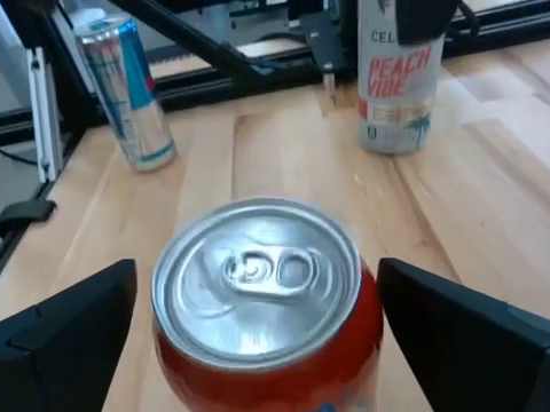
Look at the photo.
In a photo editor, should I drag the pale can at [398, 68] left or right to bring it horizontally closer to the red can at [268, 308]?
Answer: left
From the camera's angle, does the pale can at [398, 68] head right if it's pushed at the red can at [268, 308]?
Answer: no
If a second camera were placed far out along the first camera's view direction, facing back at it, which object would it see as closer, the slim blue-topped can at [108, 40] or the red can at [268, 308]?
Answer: the slim blue-topped can
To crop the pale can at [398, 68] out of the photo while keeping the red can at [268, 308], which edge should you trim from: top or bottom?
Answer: top
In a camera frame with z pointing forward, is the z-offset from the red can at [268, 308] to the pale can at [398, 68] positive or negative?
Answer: positive
